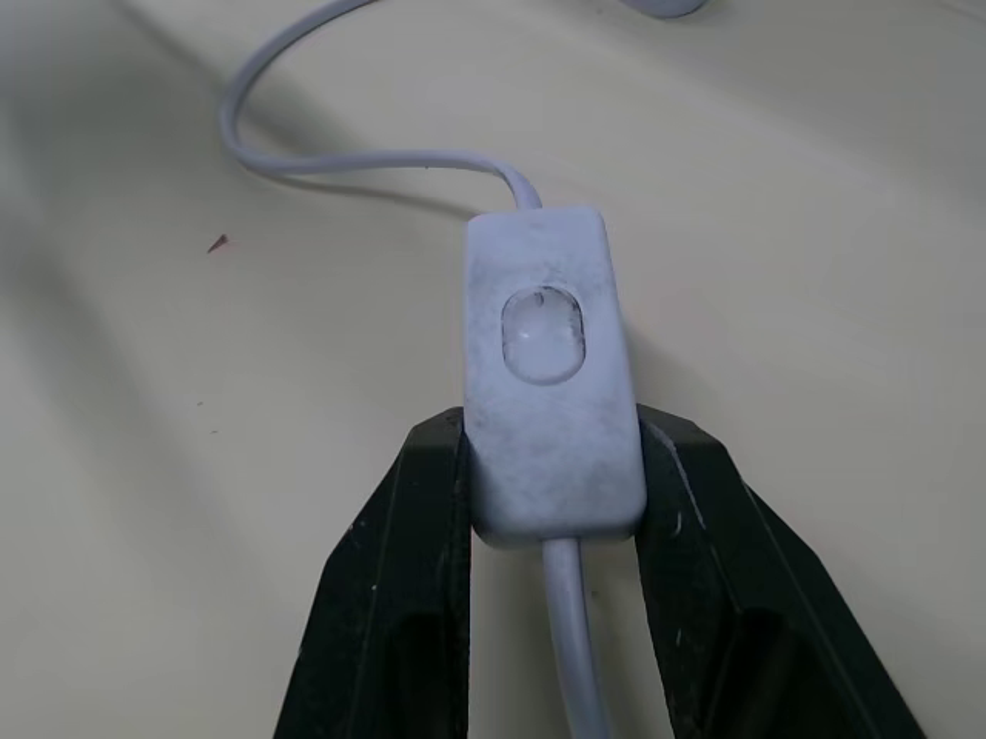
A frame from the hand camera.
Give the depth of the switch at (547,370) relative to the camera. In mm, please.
87
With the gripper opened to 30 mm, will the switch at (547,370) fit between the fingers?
Yes
